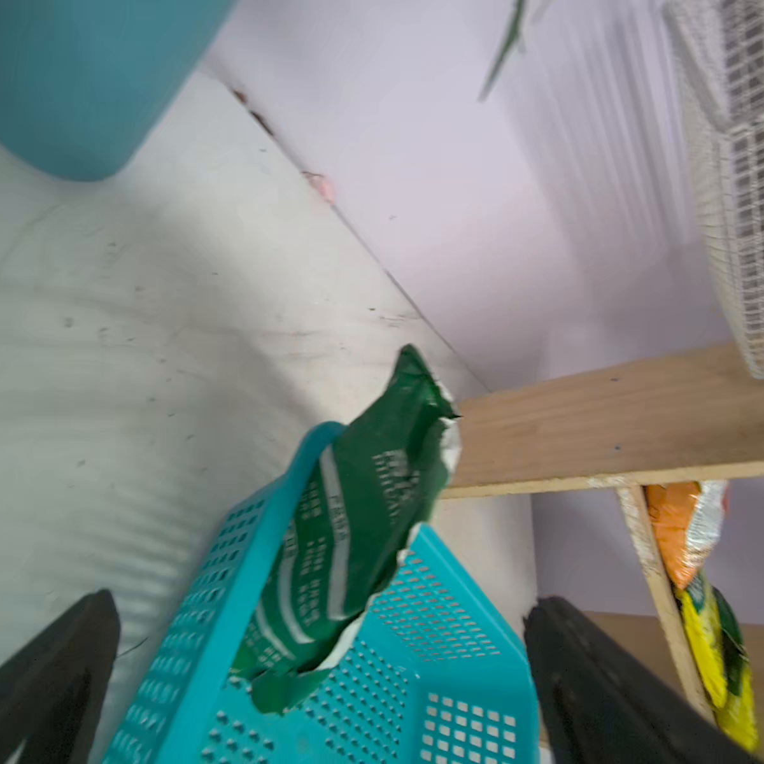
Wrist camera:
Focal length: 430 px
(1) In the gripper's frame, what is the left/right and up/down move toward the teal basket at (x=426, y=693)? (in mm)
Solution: Right by 94 millimetres; down by 357 millimetres.
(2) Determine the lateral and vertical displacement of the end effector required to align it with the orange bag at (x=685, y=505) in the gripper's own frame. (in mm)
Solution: Right by 314 millimetres; down by 177 millimetres.
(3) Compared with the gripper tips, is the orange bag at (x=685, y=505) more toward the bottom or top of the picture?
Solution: Top.
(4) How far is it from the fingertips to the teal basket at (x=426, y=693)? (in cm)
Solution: Around 41.1 centimetres.
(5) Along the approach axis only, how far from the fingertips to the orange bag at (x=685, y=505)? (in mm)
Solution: Around 227 millimetres.
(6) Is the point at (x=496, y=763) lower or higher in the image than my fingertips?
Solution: Lower.
